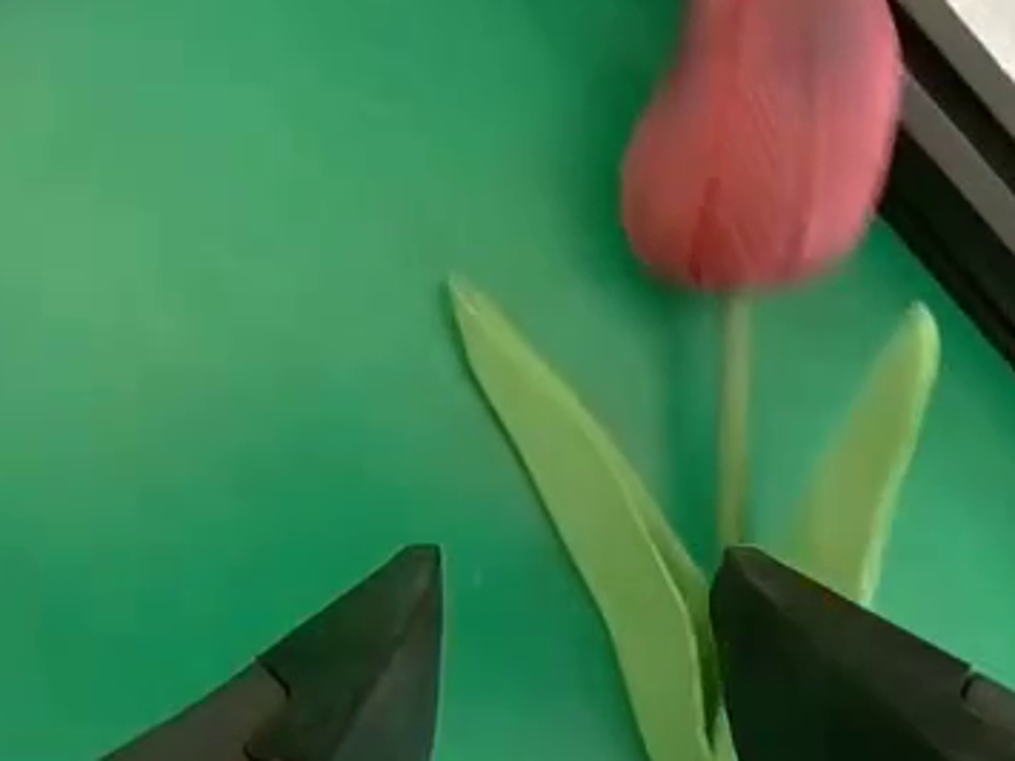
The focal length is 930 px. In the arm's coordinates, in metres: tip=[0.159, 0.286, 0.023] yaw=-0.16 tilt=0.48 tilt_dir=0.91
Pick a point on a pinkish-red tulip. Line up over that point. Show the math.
Pinkish-red tulip: at (759, 118)
Where the gripper would land: (488, 570)
Error right in the picture ≈ 0.029 m
Error up in the picture ≈ 0.059 m
Picture right, in the arm's axes = (cos(yaw), sin(yaw)) = (cos(-0.16), sin(-0.16)) = (0.987, -0.159)
Picture up, in the arm's axes = (-sin(yaw), cos(yaw)) = (0.159, 0.987)
Move = error right · picture right + error up · picture up = 0.029 · (0.987, -0.159) + 0.059 · (0.159, 0.987) = (0.038, 0.054) m
Target = tip + move = (0.159, 0.286) + (0.038, 0.054) = (0.197, 0.340) m
Distance to move = √(0.038² + 0.054²) = 0.066 m
Lined up already (within 0.02 m)? 0.066 ≥ 0.02, so no
